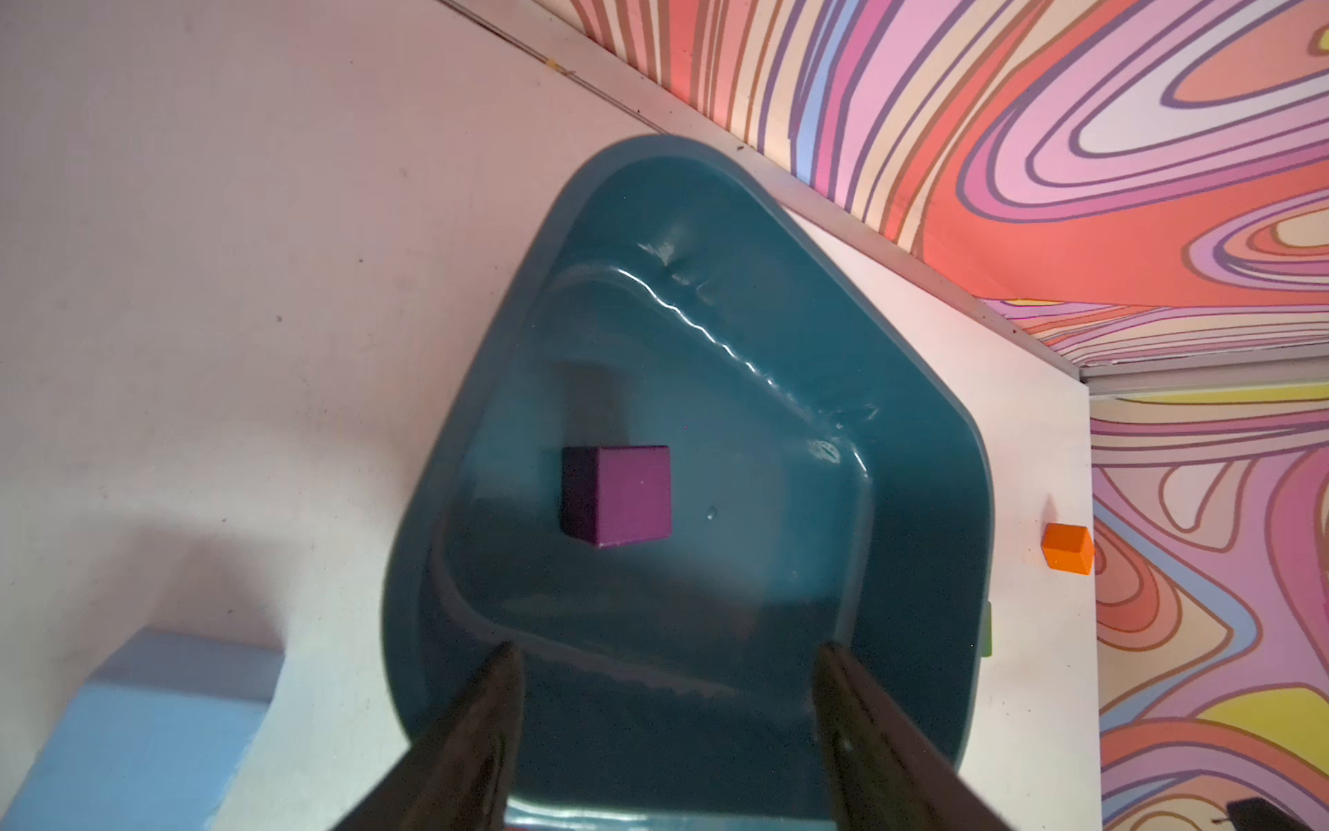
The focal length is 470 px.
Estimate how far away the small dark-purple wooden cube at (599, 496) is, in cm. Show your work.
Real size ~ 3.8 cm
Edge pixels: (561, 497), (670, 496)
Size in the image = sqrt((670 - 561)**2 + (497 - 496)**2) = 109 px
Depth = focal length * real size / size in the image = 470 * 3.8 / 109 = 16.4 cm
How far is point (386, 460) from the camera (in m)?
0.139
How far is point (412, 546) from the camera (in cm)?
8.5
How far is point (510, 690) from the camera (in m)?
0.089
